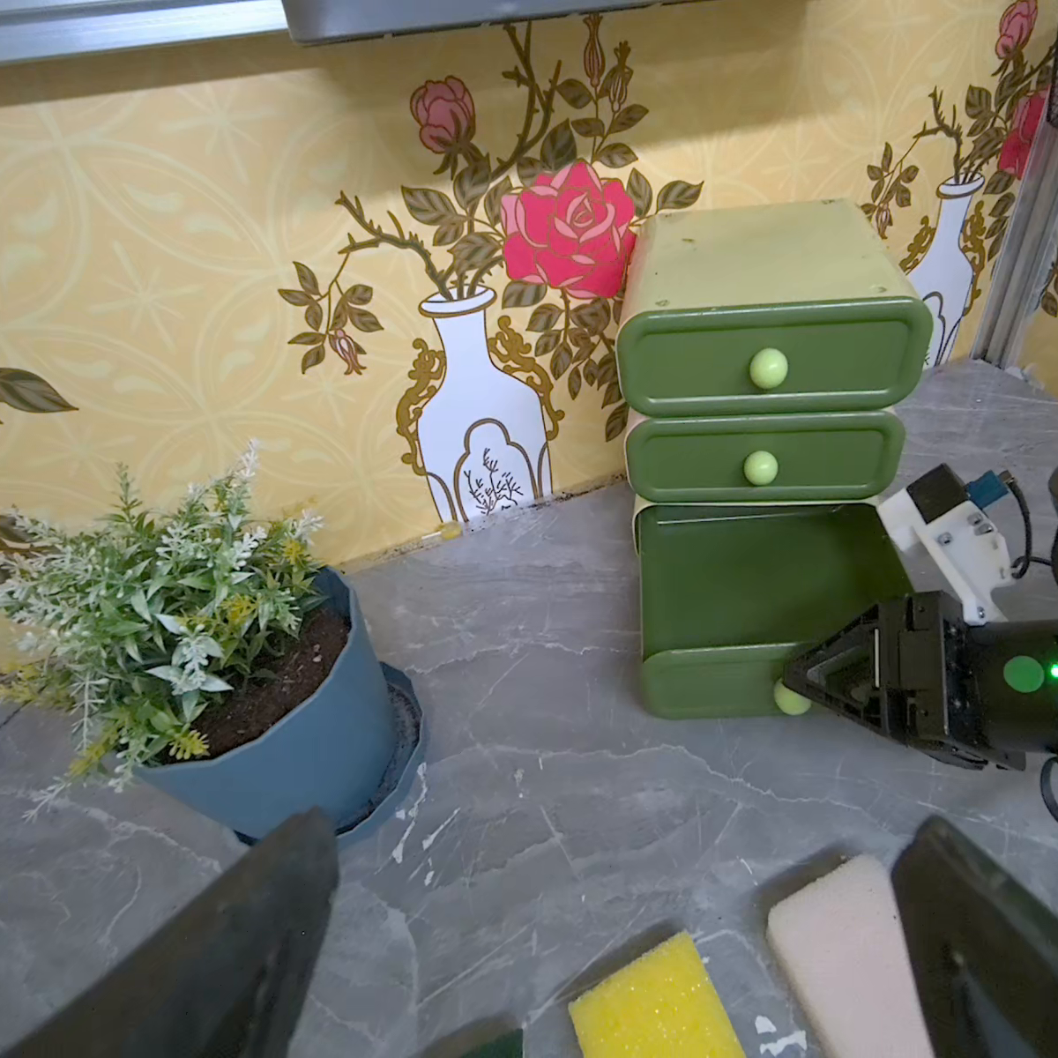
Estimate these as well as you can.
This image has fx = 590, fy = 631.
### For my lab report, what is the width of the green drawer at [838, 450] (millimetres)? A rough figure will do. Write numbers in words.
Sixty-three millimetres.

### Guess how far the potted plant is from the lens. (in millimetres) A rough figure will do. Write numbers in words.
Two hundred fifty-five millimetres.

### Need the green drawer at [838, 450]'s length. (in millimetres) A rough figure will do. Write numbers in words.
One hundred ninety-three millimetres.

